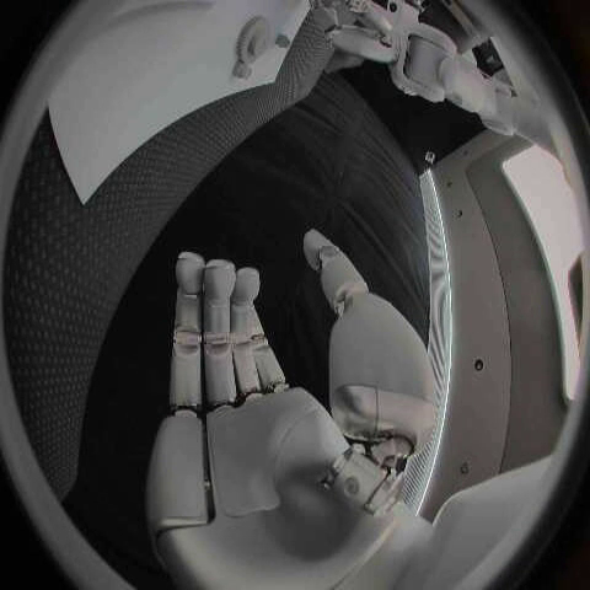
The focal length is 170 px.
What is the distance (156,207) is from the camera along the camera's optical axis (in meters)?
0.186

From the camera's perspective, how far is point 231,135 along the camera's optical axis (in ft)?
0.902

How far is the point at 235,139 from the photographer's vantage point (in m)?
0.300

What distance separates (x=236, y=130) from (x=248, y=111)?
4.4cm

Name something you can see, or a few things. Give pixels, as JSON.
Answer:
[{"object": "board", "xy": [161, 100]}]

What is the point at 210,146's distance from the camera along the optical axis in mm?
235

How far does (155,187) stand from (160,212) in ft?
0.155

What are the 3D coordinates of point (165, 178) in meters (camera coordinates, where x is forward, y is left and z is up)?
(0.173, 0.177, 0.131)

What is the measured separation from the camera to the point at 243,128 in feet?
0.979

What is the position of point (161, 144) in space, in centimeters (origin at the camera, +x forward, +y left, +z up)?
(12.9, 15.2, 14.2)

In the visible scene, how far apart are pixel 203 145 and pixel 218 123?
0.040 meters

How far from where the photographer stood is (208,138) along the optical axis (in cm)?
21.1

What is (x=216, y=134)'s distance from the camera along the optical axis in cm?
22.6

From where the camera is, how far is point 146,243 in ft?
0.668
